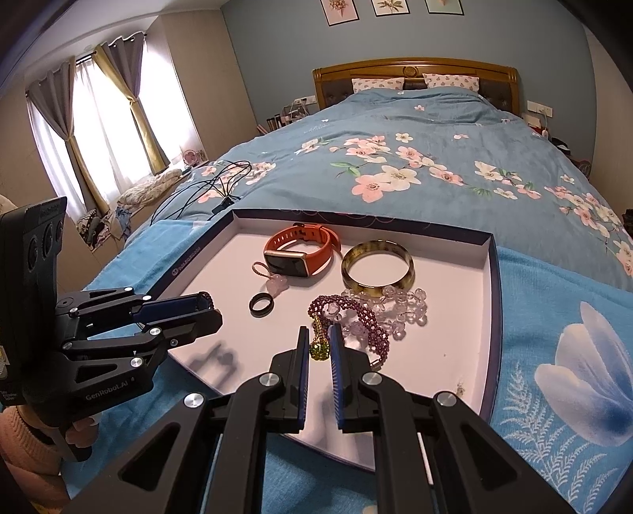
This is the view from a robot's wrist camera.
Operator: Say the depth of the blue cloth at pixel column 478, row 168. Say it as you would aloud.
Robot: fifty-three centimetres
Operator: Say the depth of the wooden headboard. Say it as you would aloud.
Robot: one hundred eighty centimetres
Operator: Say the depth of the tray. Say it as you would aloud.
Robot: fourteen centimetres
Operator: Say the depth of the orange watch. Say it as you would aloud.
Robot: twenty-one centimetres
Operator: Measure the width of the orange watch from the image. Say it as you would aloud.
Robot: seven centimetres
